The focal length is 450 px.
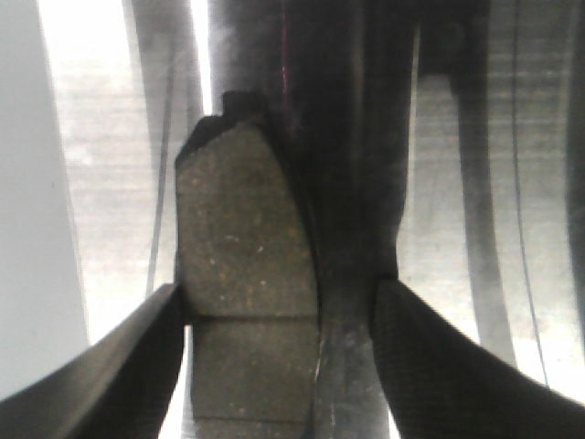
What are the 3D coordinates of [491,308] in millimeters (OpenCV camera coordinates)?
(61, 31, 131)

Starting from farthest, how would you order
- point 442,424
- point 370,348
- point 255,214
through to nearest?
point 370,348 → point 255,214 → point 442,424

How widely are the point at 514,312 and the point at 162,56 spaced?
0.121m

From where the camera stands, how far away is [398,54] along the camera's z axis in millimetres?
113

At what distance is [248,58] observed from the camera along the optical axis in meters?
0.114

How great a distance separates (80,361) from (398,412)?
6.8 centimetres

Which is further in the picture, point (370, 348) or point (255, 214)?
point (370, 348)

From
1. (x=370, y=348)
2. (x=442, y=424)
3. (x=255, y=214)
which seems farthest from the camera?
(x=370, y=348)

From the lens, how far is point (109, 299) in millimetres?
137

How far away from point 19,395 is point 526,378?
0.259ft

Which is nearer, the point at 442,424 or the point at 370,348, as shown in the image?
the point at 442,424

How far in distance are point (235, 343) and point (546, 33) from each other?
10.9 cm

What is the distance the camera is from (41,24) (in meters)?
0.119

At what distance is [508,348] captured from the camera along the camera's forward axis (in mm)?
134

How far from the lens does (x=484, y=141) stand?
11.9 cm

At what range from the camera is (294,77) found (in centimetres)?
11.5

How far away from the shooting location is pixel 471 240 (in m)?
0.126

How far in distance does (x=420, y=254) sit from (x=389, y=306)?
0.079 ft

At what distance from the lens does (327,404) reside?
141mm

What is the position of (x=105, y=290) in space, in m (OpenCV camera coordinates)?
(-0.053, 0.027, 0.136)

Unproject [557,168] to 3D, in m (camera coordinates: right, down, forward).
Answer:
(0.073, -0.008, 0.120)

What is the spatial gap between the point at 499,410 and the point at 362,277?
0.215 ft
